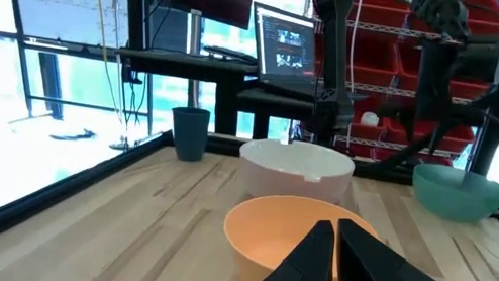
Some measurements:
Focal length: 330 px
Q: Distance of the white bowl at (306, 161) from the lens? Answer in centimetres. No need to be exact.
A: About 59 cm
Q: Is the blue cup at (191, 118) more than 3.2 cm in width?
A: Yes
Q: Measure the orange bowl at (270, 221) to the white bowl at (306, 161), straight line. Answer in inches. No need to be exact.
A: About 8 in
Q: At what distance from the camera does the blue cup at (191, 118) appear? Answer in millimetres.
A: About 676 mm
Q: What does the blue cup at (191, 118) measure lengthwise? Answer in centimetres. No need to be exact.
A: About 11 cm
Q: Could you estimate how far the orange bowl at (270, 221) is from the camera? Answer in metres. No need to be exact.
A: About 0.42 m
